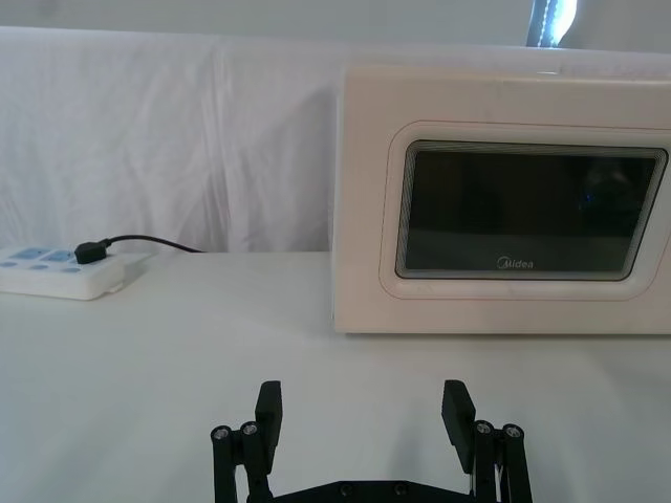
Relative to the camera, the microwave door at [524, 210] sits at a depth of 36.4 centimetres.
The estimated depth of the white power strip at [58, 275] from the camera is 46.5 centimetres.
In this image, the depth of the spot at [598, 440] is roughly 30.1 centimetres.
